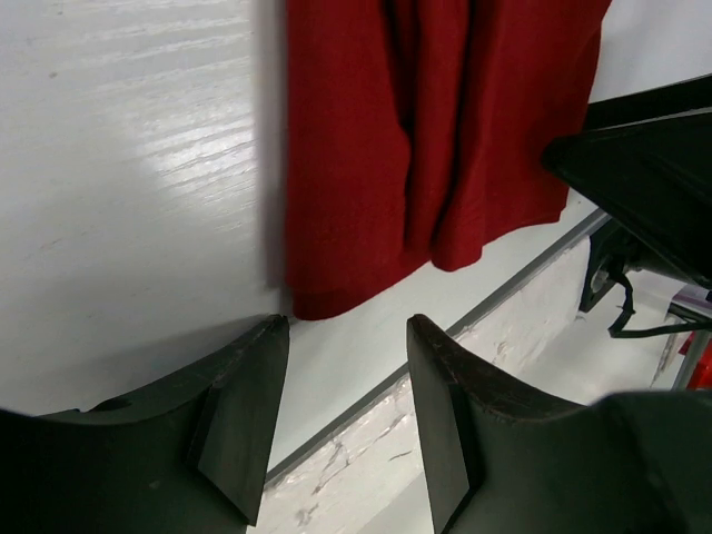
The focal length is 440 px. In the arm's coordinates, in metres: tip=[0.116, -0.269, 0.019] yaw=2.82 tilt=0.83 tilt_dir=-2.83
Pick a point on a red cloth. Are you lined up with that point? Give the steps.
Red cloth: at (428, 105)
Where the gripper would land if lowered straight down: (339, 319)
Gap right in the picture ≈ 0.031 m
Gap up in the picture ≈ 0.068 m
Picture right, in the arm's axes = (cos(yaw), sin(yaw)) = (cos(2.82), sin(2.82)) = (-0.949, 0.316)
Picture up, in the arm's axes = (-sin(yaw), cos(yaw)) = (-0.316, -0.949)
Move = gap right * picture right + gap up * picture up = 0.031 * (-0.949, 0.316) + 0.068 * (-0.316, -0.949) = (-0.051, -0.055) m
Goal = tip + move = (0.116, -0.269) + (-0.051, -0.055) = (0.065, -0.324) m
Length of the move = sqrt((-0.051)^2 + (-0.055)^2) = 0.075 m
Lined up (within 0.02 m)? 0.075 >= 0.02, so no
